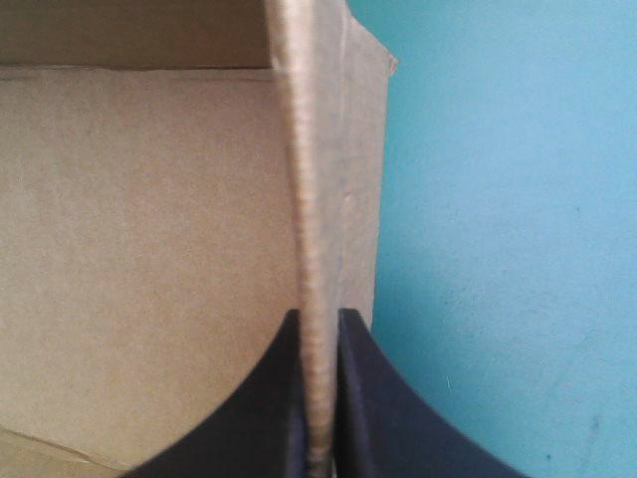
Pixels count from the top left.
### Roughly how much farther back than the spot at pixel [478, 460] is the spot at pixel [461, 326] (cm)? No need to be exact. Just the number.
30

### So how far away from us is the spot at pixel [573, 192] in this picture (cm)? No need to be exact. Just the number.
36

### Camera-to-spot at pixel [511, 229] range (cm)? No need to be exact. Just the number.
37

### Not the pixel distance, the real one: how far is the spot at pixel [573, 192] from the spot at pixel [511, 229] (cm)? No need to be exact. Just the number.
5

### Is it the spot at pixel [489, 63] or the spot at pixel [420, 447] that's closer to the camera?
spot at pixel [420, 447]

### Tell me the distance from the viewpoint to the spot at pixel [499, 155]. (in cm) No need to be exact. Just the number.
38

